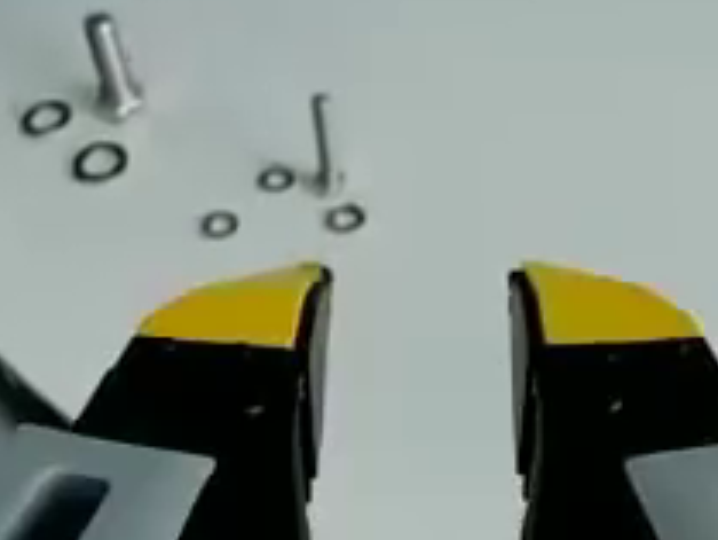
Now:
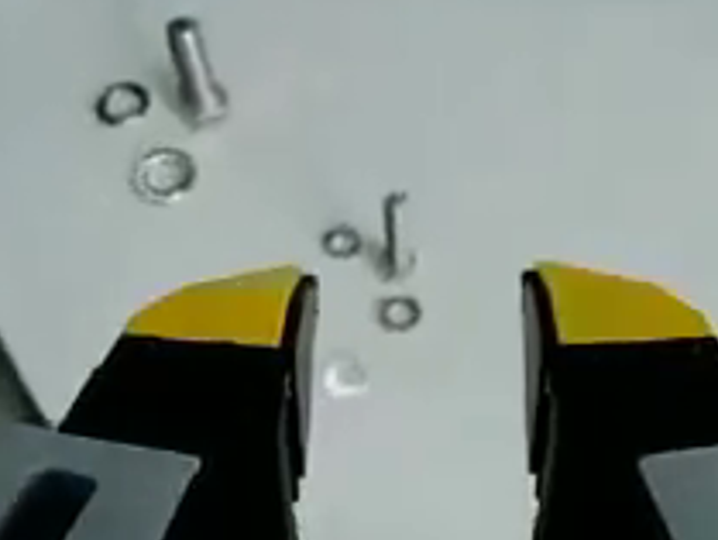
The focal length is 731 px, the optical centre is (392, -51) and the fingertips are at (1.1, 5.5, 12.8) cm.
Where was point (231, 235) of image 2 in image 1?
[172, 200]
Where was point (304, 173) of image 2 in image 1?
[229, 134]
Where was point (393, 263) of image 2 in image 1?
[327, 181]
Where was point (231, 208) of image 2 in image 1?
[168, 177]
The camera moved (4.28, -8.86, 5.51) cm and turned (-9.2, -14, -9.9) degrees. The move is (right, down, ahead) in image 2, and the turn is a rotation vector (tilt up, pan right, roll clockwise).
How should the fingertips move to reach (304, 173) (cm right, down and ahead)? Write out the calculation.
Match in image 1: (229, 134)
Lens distortion: small
Corrected for the turn = (229, 134) rotated by (9.2, 14, 9.9) degrees = (394, -4)
Parallax in y = -4 - 173 = -177 px
Pixels from centre = -4 - (-51) = 47 px
Depth = (focal length * move down - pixels from centre * move ahead) / parallax = (731 * (-8.86) - 47 * 5.51) / (-177) = (-6476.66 - 258.97) / (-177) = -6735.63 / (-177) = 38.1 cm
Right of the camera ≈ -4.8 cm
Down from the camera ≈ 12.1 cm
From the fingertips = (right, down, depth) - fingertips = (-4.8, 12.1, 38.1) - (1.1, 5.5, 12.8) = (-5.9, 6.6, 25.3) cm
Between the fingers? no
